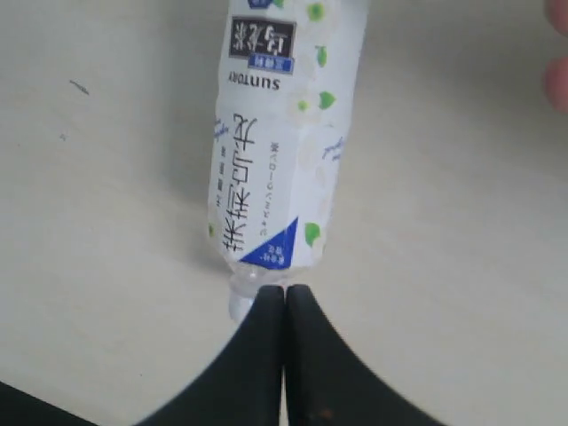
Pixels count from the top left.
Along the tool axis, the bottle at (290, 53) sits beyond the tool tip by 8 cm.
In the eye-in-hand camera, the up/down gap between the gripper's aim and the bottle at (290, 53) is 7 cm up.
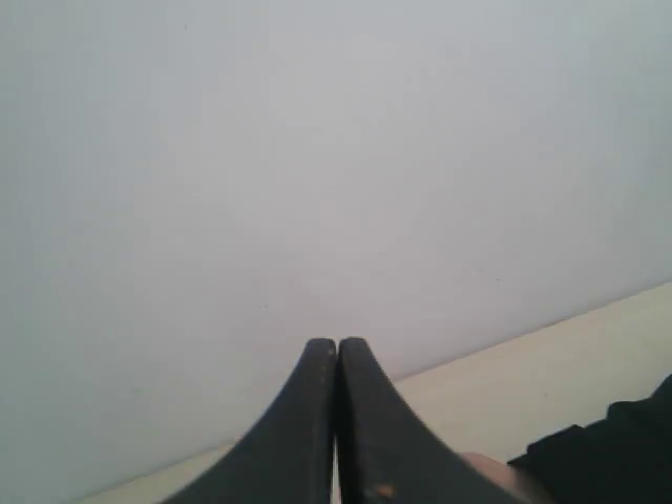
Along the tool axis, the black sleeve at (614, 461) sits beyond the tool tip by 14 cm.
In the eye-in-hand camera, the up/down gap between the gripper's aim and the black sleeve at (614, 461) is 17 cm down.
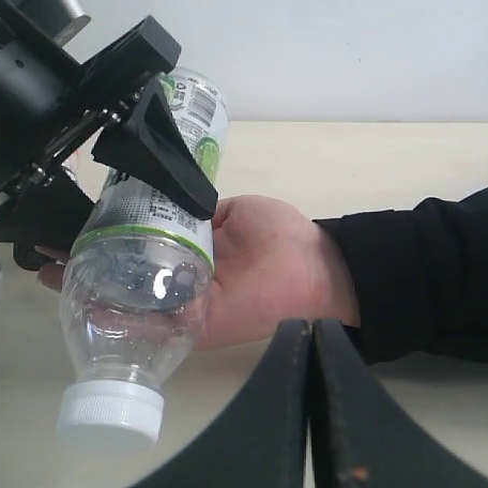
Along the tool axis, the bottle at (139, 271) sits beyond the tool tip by 8 cm.
